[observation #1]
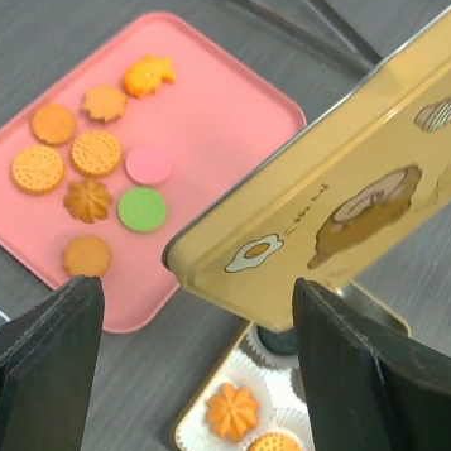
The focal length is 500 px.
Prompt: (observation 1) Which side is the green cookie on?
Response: Left.

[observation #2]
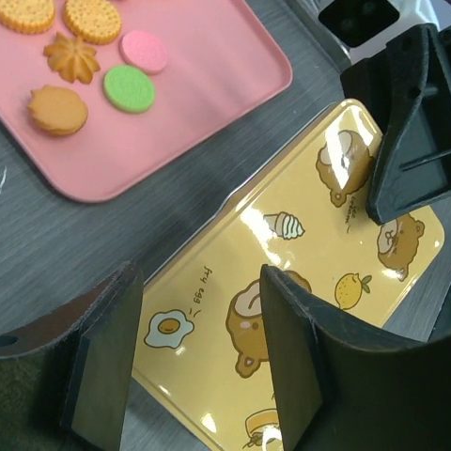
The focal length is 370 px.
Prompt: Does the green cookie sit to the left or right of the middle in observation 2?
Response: Left.

